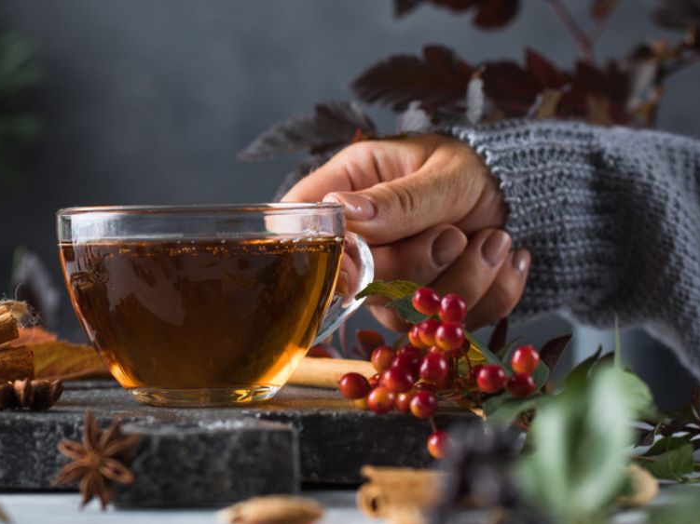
Relative to the camera, the surface at (x=640, y=154) is deeper than the surface at (x=222, y=270) by nine inches.
Along the camera's viewing axis, the glass teacup is twenty-two inches out.
The surface at (x=394, y=488) lies at roughly eighteen inches from the camera.
The distance separating the surface at (x=174, y=475) and the glass teacup at (x=208, y=293) is roughly three inches.
The surface at (x=174, y=475) lies at roughly twenty inches from the camera.
